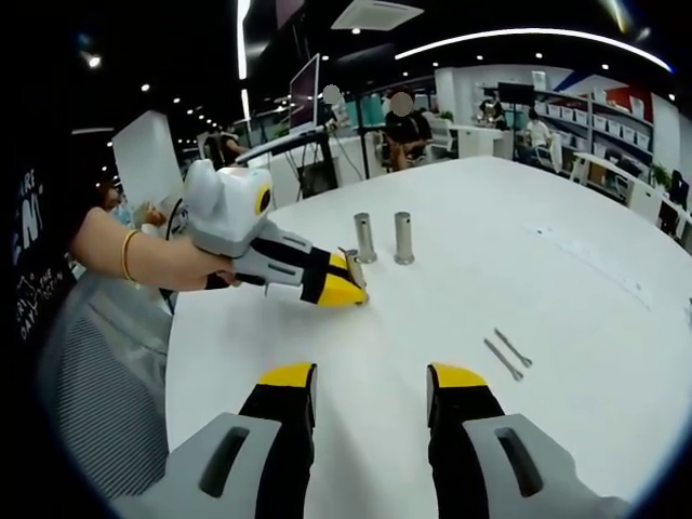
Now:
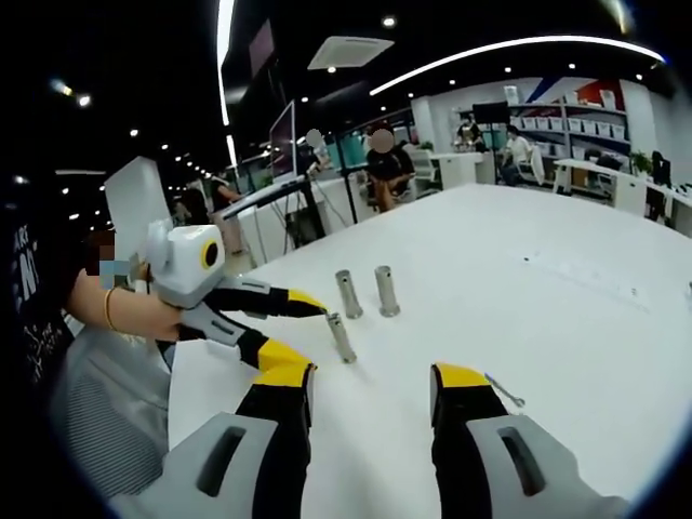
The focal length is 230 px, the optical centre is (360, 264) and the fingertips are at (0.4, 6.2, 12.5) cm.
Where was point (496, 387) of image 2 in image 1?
[505, 346]
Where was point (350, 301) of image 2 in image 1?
[366, 245]
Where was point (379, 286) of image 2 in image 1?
[397, 232]
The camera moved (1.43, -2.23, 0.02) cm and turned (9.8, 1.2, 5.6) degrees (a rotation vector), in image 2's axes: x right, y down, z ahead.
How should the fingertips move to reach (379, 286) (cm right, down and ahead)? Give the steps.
In image 1: (397, 232)
Lens distortion: small
With the camera's turn undone = (397, 232) rotated by (-9.8, -1.2, -5.6) degrees = (390, 268)
Parallax in y = 268 − 286 = -18 px
Pixels from centre = 268 − 264 = 4 px
Depth = (focal length × move down − pixels from centre × move ahead) / parallax = (230 × (-2.23) − 4 × 0.02) / (-18) = (-512.9 − 0.08) / (-18) = -512.98 / (-18) = 28.5 cm
Right of the camera ≈ 2.5 cm
Down from the camera ≈ 2.8 cm
Offset = (right, down, depth) − fingertips = (2.5, 2.8, 28.5) − (0.4, 6.2, 12.5) = (2.1, -3.4, 16.0) cm
Would closing now pinch that exact spot? no
